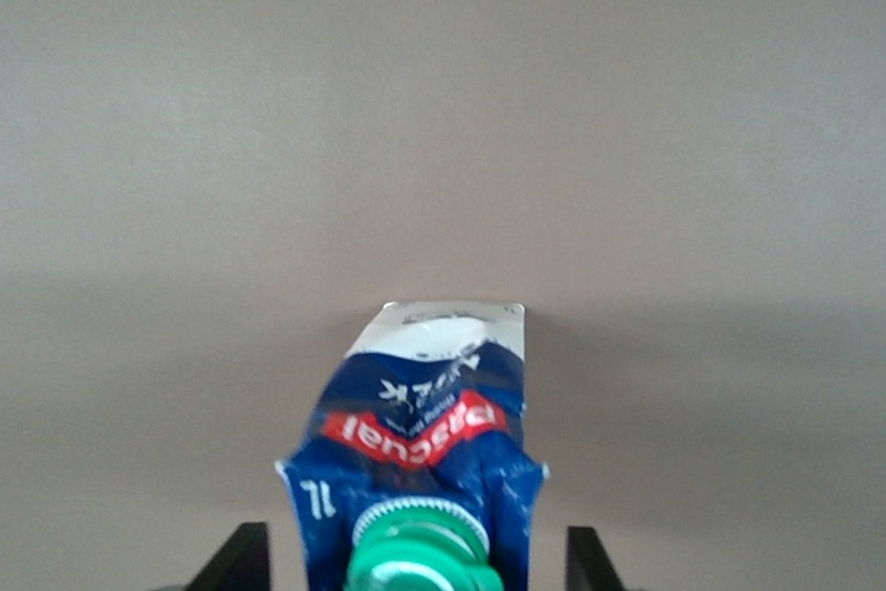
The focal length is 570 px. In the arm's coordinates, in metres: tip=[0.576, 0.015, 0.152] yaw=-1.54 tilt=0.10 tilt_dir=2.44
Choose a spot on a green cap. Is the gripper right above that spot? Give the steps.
Green cap: at (422, 585)
Spot straight below the gripper: (423, 546)
Gap right in the image ≈ 0.007 m
Gap up in the image ≈ 0.020 m (as if seen from straight overhead; perspective puts the point's pixel below the landing spot)
Image right, in the arm's axes = (cos(yaw), sin(yaw)) = (cos(-1.54), sin(-1.54)) = (0.031, -1.000)
Image up, in the arm's axes = (-sin(yaw), cos(yaw)) = (1.000, 0.031)
Move = gap right × image right + gap up × image up = 0.007 × (0.031, -1.000) + 0.020 × (1.000, 0.031) = (0.020, -0.006) m
Goal = tip + move = (0.576, 0.015) + (0.020, -0.006) = (0.596, 0.009) m
Distance to move = √(0.020² + (-0.006)²) = 0.021 m
Lined up (within 0.02 m)? 0.021 ≥ 0.02, so no
